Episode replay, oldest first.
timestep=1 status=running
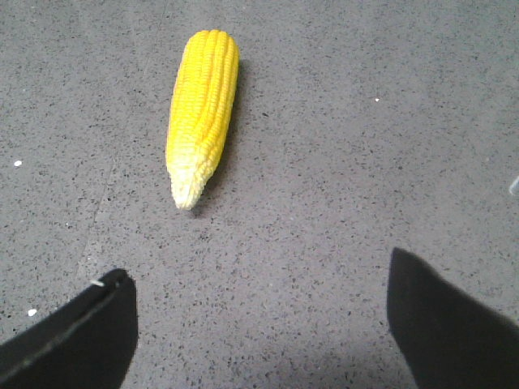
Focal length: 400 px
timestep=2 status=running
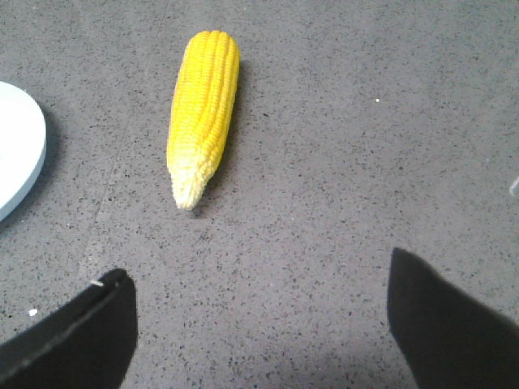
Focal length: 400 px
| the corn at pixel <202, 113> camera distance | 31 cm |
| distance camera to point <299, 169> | 33 cm |
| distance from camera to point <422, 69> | 40 cm |
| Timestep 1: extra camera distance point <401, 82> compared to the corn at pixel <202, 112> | 8 cm |
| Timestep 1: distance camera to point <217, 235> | 29 cm |
